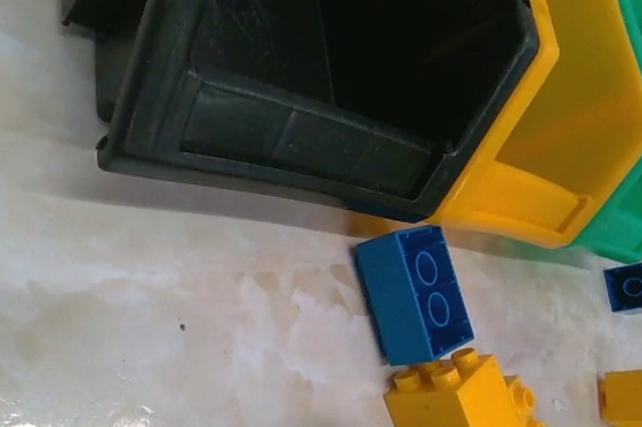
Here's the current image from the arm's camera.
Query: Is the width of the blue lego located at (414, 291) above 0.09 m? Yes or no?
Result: No
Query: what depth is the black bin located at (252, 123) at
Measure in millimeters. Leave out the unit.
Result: 131
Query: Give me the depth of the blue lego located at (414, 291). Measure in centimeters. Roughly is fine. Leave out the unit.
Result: 19
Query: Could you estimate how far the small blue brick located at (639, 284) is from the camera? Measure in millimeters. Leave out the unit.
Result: 367
